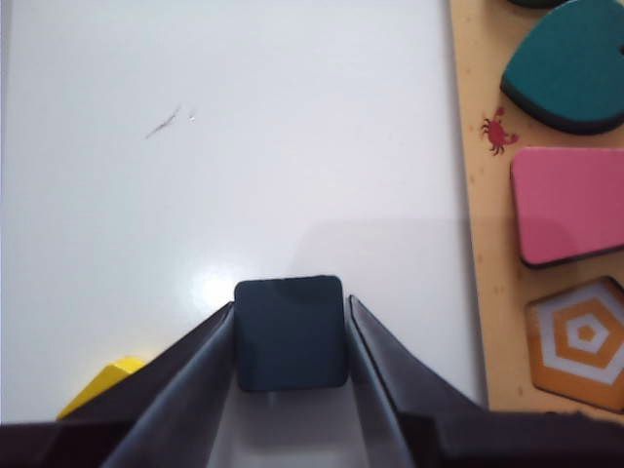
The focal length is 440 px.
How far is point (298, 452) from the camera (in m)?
0.13
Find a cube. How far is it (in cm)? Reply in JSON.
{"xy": [291, 331], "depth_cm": 12.0}
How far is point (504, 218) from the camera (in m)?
0.12
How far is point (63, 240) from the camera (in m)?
0.14
